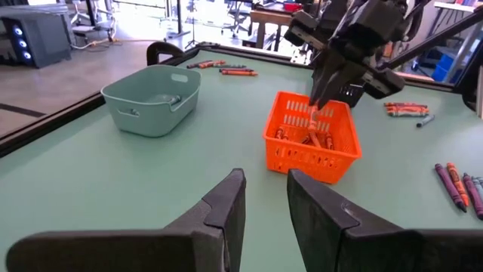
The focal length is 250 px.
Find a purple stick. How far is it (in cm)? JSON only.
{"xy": [448, 184], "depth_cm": 33.6}
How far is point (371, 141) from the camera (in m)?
0.429
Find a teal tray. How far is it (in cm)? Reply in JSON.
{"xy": [146, 116], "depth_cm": 33.8}
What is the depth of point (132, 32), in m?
3.492
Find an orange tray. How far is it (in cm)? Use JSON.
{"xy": [324, 163], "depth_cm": 30.2}
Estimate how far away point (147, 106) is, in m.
0.325
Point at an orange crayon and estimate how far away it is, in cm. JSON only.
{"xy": [451, 168], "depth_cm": 36.2}
